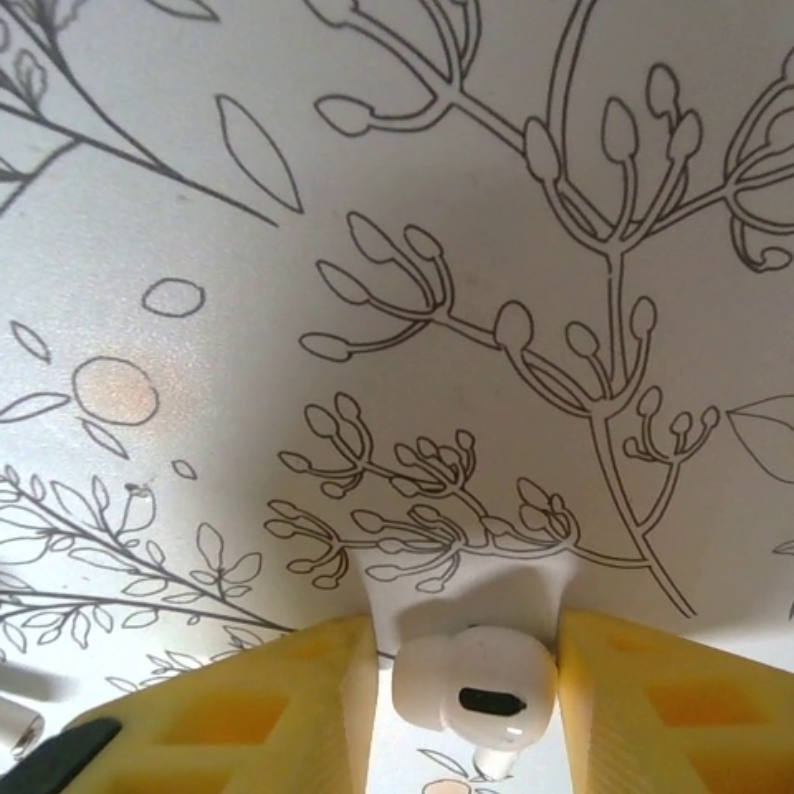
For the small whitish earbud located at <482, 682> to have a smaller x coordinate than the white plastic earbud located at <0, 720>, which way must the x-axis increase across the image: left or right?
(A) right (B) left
B
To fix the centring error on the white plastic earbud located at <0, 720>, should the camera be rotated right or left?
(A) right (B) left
B
